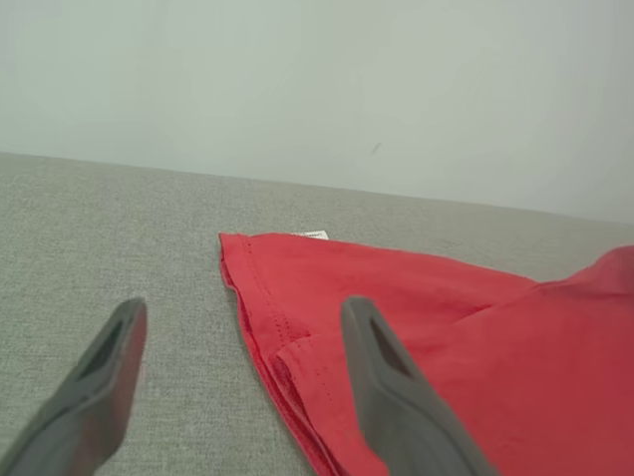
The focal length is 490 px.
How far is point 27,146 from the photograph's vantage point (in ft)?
1.772

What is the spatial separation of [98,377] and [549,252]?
41.0 centimetres

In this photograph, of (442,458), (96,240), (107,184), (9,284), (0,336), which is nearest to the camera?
(442,458)

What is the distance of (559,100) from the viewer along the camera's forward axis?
67.3 centimetres

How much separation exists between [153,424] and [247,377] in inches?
1.95

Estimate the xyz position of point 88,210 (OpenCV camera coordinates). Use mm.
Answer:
(-156, -21, 313)

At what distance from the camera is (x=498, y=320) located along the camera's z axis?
0.875ft

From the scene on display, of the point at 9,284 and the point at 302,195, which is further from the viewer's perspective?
the point at 302,195

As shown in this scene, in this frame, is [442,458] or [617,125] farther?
[617,125]

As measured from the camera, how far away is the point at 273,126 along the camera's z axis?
0.603 meters

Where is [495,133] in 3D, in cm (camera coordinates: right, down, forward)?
(22.5, -13.2, 67.2)

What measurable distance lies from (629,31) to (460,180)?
253mm

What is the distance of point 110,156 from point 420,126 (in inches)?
15.21

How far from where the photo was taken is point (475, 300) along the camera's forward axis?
287 mm

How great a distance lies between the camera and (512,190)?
716 mm

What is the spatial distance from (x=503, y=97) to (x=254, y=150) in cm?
31.5

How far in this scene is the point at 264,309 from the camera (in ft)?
0.771

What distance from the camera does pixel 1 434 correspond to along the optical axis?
0.157m

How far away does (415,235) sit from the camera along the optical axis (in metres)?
0.392

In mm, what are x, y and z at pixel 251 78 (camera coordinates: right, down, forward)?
(-76, -184, 573)

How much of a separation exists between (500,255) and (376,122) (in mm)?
296

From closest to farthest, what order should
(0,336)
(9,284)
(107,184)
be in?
1. (0,336)
2. (9,284)
3. (107,184)

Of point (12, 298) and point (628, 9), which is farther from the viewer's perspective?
point (628, 9)
